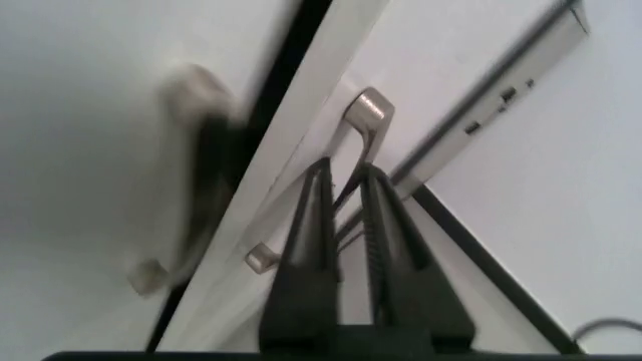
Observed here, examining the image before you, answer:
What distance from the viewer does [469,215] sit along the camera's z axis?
2.822 ft

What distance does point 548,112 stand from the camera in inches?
28.72

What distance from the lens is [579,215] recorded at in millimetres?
766

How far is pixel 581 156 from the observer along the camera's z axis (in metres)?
0.73

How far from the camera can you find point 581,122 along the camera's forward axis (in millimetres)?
707
